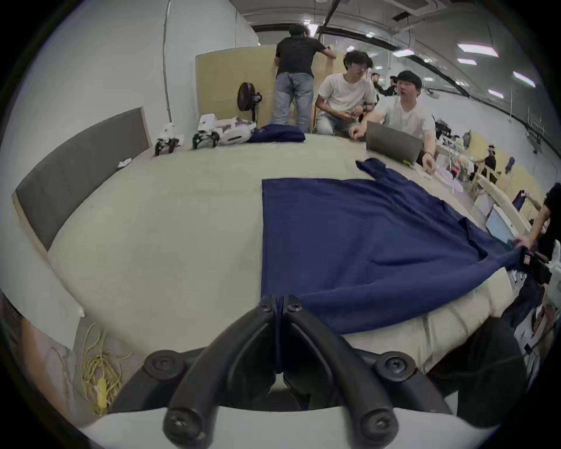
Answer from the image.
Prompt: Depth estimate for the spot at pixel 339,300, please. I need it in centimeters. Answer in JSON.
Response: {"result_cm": 18.1}

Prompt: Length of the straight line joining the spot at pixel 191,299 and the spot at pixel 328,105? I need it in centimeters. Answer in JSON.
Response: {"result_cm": 164.2}

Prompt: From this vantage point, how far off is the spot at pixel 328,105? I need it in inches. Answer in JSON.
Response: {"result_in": 47.2}

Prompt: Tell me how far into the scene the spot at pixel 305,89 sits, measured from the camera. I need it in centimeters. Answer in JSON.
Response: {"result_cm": 112.4}

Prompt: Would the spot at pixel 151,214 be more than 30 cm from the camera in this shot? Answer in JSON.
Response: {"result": true}

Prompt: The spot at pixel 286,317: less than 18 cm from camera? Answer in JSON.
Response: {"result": true}

